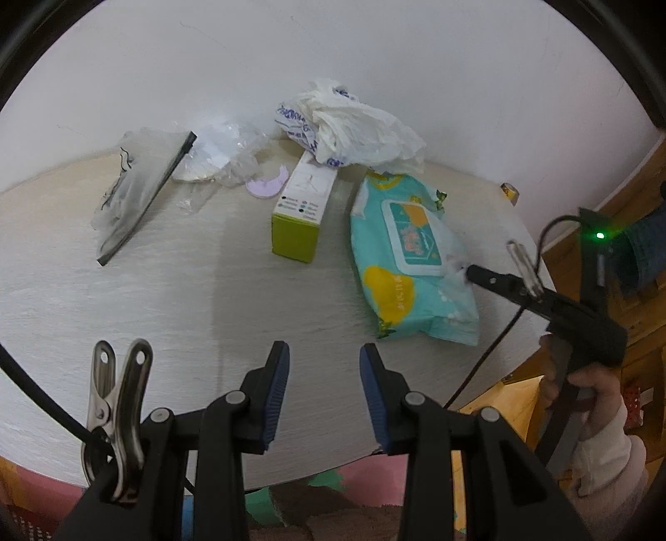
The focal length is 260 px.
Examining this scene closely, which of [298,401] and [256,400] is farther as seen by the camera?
[298,401]

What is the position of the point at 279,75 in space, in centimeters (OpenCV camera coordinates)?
(-6.6, -26.4, 23.9)

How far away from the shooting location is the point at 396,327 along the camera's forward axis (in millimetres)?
199

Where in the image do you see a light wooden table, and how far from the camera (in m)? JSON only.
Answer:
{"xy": [175, 300], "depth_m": 0.172}

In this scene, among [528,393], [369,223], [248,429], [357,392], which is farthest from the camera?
[528,393]

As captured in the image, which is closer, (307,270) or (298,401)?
(298,401)

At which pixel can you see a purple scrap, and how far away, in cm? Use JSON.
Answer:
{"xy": [267, 185], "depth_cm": 24.8}

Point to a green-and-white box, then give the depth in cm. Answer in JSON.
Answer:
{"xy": [304, 208], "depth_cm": 19.3}

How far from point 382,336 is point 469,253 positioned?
0.20 meters

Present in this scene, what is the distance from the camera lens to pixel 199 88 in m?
0.22

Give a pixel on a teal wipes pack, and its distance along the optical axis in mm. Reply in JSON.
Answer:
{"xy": [408, 258], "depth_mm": 222}

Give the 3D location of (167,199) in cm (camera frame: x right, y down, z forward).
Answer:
(-16.3, -8.5, 20.8)

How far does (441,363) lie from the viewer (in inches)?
8.70

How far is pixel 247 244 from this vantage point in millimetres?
214

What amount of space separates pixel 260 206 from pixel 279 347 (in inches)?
6.76

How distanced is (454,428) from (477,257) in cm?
30.9

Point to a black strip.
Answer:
[161,182]

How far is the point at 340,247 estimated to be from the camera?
9.47 inches

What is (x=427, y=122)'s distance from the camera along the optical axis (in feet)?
1.15

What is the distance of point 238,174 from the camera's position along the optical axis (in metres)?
0.24

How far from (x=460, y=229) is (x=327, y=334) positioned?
0.842 ft

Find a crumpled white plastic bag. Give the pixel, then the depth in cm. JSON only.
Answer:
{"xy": [354, 129], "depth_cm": 21.9}

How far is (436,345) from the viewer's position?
0.745 ft
